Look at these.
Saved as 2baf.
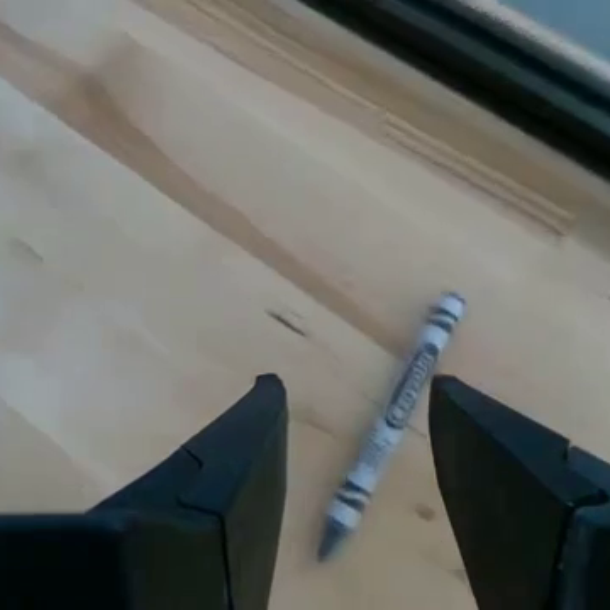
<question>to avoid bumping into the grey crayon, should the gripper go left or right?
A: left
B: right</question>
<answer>A: left</answer>
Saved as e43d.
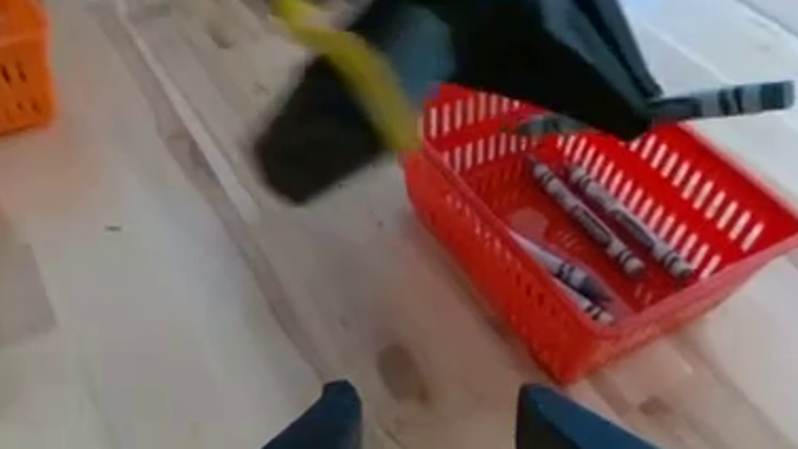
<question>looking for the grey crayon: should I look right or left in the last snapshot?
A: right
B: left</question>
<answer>A: right</answer>
